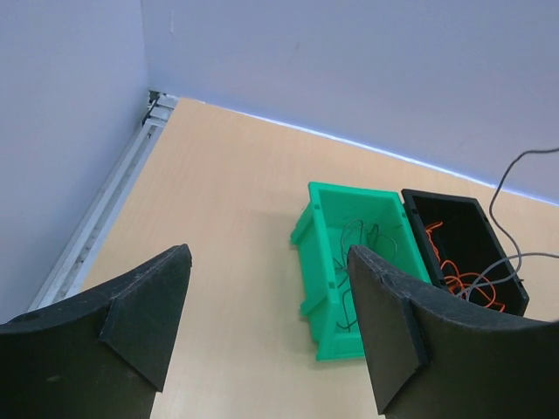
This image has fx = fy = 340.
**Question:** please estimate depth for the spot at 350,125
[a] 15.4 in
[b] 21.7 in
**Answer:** b

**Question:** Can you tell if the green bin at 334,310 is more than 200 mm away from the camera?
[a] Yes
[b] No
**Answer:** a

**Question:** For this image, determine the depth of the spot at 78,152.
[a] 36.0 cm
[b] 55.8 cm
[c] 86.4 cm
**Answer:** a

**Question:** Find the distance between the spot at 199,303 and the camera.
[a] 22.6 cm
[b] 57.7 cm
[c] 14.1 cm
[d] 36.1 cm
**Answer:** d

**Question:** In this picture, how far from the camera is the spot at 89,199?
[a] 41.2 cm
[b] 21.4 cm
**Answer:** a

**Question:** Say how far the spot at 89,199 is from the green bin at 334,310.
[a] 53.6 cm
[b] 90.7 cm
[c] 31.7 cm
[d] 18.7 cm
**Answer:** c

